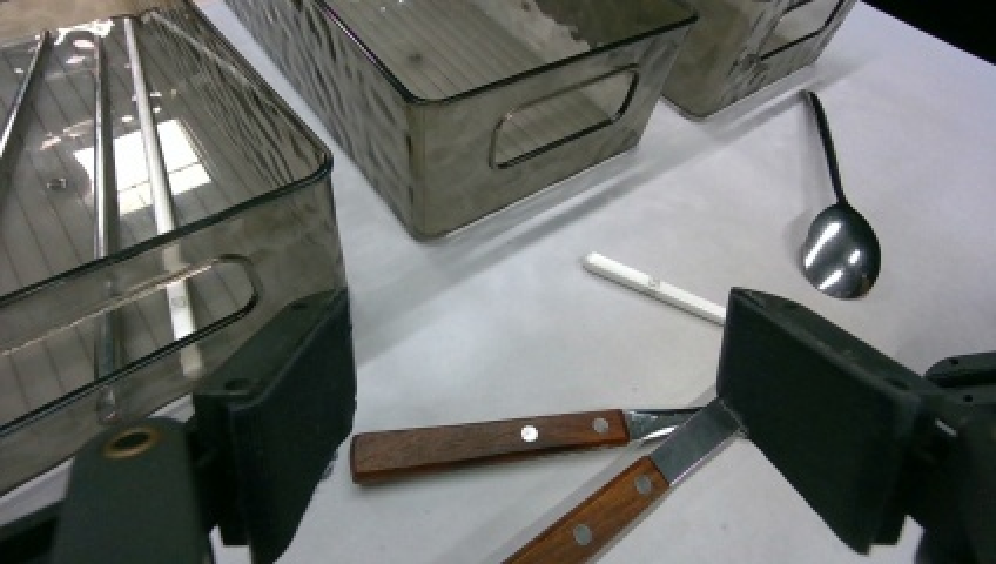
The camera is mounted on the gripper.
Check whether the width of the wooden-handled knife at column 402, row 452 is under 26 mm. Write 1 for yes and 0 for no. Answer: 1
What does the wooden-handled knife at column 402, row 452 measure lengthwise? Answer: 122 mm
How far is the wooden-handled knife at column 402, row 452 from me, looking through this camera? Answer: 171 mm
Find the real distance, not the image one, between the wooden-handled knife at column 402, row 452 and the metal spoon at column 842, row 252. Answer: 231 mm
